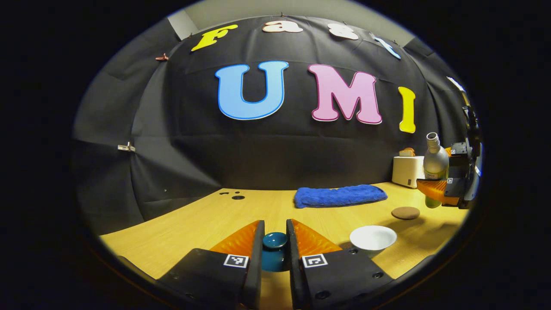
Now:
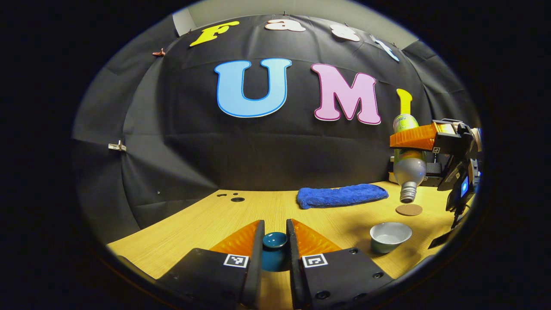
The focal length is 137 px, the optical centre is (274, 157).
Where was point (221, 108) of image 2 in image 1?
[222, 111]
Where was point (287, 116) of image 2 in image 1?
[285, 117]
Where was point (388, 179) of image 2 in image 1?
[391, 180]
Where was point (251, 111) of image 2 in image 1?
[250, 113]
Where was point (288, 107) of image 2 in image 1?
[286, 109]
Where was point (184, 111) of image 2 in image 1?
[188, 114]
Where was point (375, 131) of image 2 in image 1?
[376, 131]
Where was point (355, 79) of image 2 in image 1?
[354, 78]
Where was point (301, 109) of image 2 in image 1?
[299, 110]
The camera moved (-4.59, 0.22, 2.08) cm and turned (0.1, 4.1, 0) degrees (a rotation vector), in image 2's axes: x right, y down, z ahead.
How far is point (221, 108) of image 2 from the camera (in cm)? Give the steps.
In image 1: (222, 111)
Lens distortion: too large to triangulate
Depth by eye ≈ 49.8 cm
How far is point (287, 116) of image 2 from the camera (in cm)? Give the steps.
In image 1: (285, 117)
Lens distortion: too large to triangulate
Depth by eye ≈ 53.7 cm
